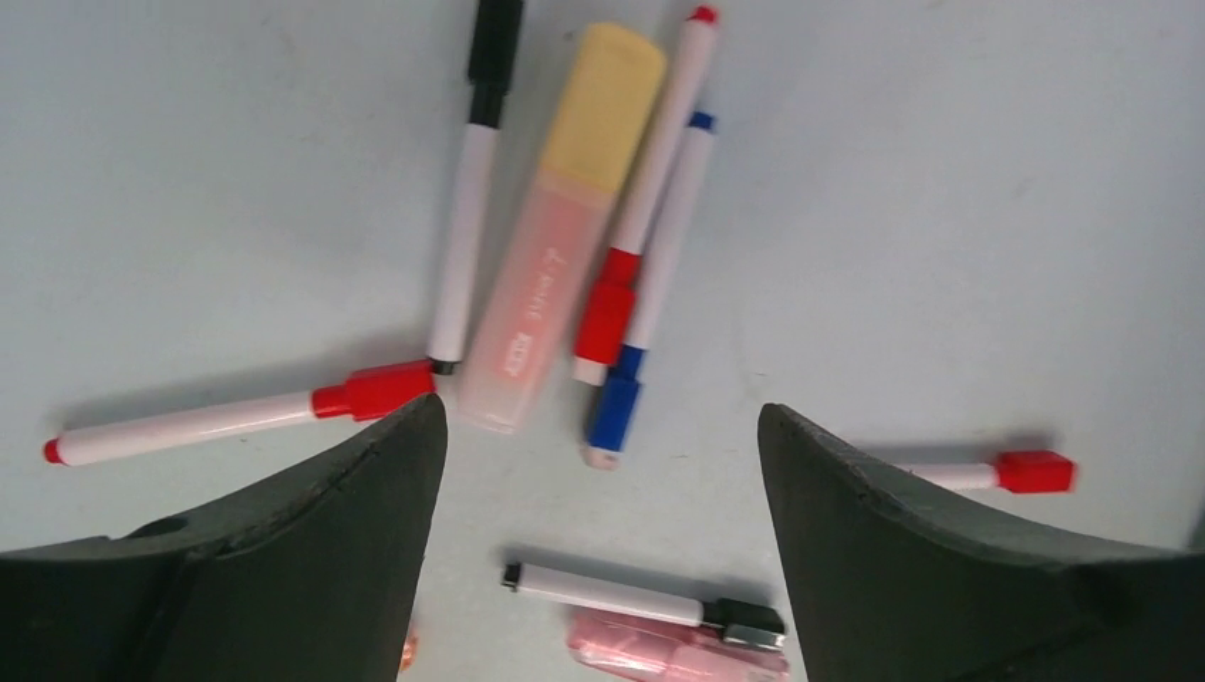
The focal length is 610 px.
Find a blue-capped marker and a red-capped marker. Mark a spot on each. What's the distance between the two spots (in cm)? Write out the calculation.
Blue-capped marker: at (621, 390), depth: about 18.5 cm
Red-capped marker: at (378, 390), depth: about 17.3 cm
Offset in the image plane: about 6.9 cm
Depth offset = 18.5 - 17.3 = 1.2 cm
Total distance = sqrt(offset in the image plane^2 + depth offset^2) = sqrt(6.9^2 + 1.2^2) = 7.0 cm
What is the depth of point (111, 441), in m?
0.168
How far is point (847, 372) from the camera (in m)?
0.212
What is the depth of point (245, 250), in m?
0.168
